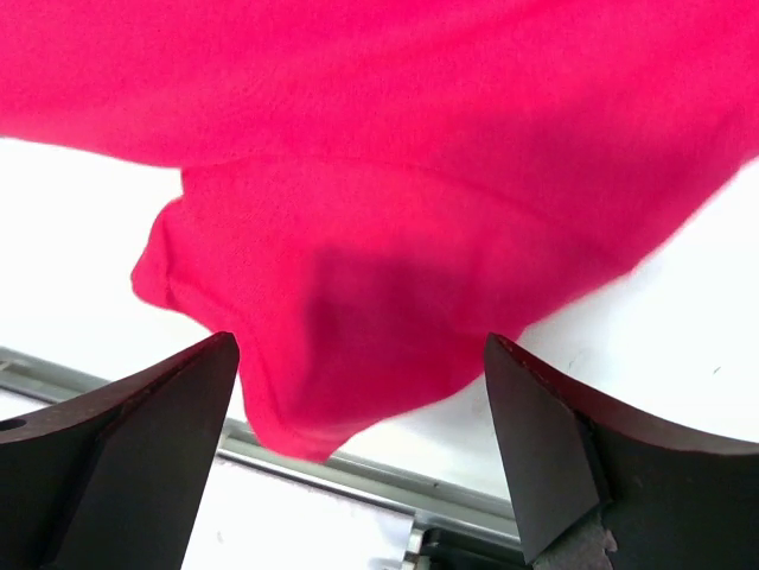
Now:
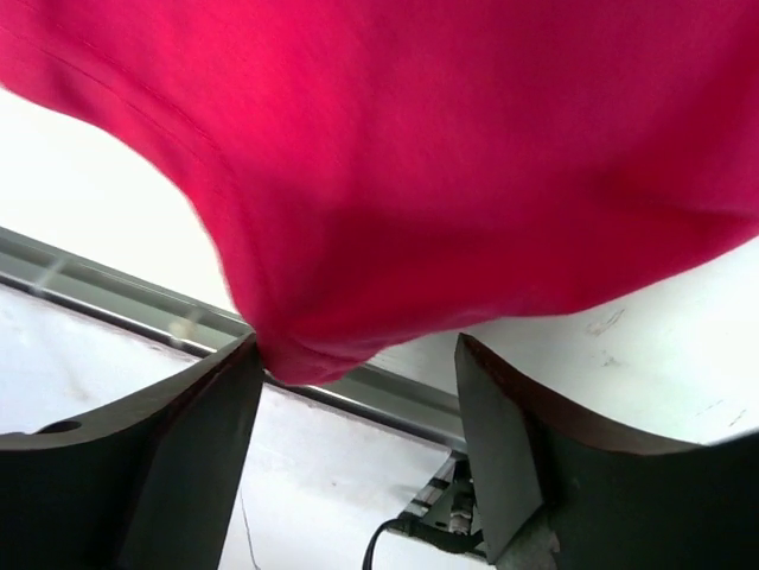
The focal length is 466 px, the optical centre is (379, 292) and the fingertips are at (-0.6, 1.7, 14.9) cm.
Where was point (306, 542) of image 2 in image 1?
out of view
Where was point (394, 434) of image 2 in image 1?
[369, 508]
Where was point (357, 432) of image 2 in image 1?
[339, 508]
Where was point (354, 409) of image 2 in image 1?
[335, 490]
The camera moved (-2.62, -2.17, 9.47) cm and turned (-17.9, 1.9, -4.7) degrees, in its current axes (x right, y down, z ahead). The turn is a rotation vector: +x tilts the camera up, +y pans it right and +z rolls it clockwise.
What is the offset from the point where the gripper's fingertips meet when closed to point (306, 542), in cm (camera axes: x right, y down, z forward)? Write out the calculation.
Match in image 1: out of view, so can't triangulate
Estimated depth: about 33.4 cm
Right of the camera: about -5.3 cm
Down from the camera: about 18.1 cm
Offset = (right, down, depth) - fingertips = (-5.3, 18.1, 33.4) - (-0.6, 1.7, 14.9) = (-4.7, 16.4, 18.5) cm
Would closing now pinch that exact spot? no
